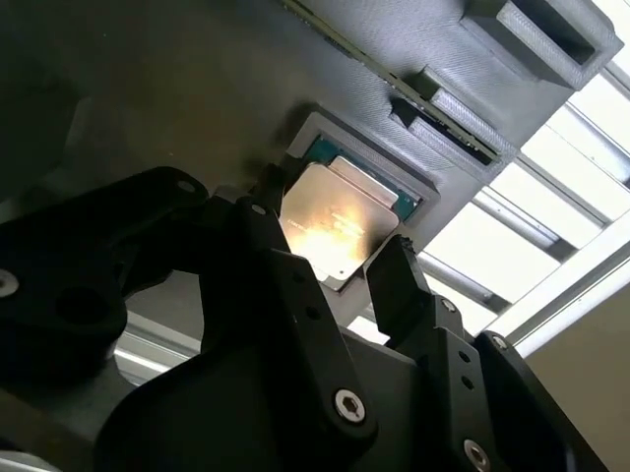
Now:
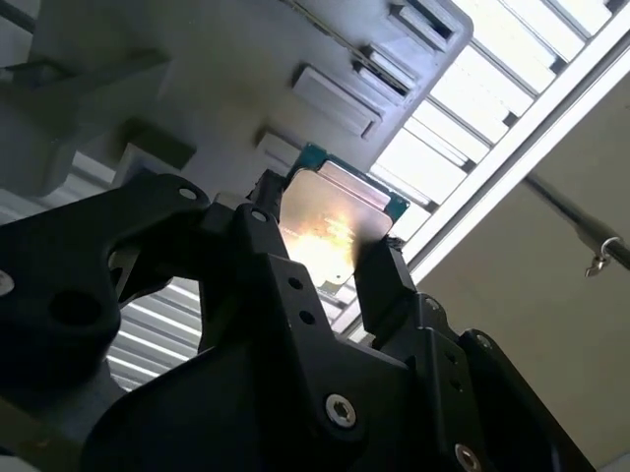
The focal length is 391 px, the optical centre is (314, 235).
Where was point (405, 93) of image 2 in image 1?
[489, 161]
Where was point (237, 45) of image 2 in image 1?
[191, 75]
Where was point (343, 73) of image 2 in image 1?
[374, 118]
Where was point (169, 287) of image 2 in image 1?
hidden
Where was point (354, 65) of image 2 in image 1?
[395, 106]
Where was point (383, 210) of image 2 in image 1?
moved
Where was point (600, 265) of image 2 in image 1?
out of view
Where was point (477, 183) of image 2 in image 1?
[574, 274]
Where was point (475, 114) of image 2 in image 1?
[586, 178]
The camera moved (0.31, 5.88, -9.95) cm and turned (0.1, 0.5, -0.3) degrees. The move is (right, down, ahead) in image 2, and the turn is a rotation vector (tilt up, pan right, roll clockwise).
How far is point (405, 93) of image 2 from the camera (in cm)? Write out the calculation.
In image 1: (489, 161)
Lens distortion: small
With the camera's turn undone = (489, 161) rotated by (-0.1, -0.5, 0.3) degrees = (485, 163)
Disparity in x = 485 − 405 = 80 px
Pixels from centre = 485 − 314 = 171 px
Depth = (focal length × move right − pixels from centre × move ahead) ÷ disparity = (391 × 0.31 − 171 × (-9.95)) ÷ 80 = (121.21 − (-1701.45)) ÷ 80 = 1822.66 ÷ 80 = 22.8 cm
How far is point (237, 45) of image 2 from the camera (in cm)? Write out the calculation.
In image 1: (191, 75)
Lens distortion: small
With the camera's turn undone = (191, 75) rotated by (-0.1, -0.5, 0.3) degrees = (188, 75)
Disparity in x = 188 − 237 = -49 px
Pixels from centre = 188 − 314 = -126 px
Depth = (focal length × move right − pixels from centre × move ahead) ÷ disparity = (391 × 0.31 − (-126) × (-9.95)) ÷ (-49) = (121.21 − 1253.7) ÷ (-49) = -1132.49 ÷ (-49) = 23.1 cm
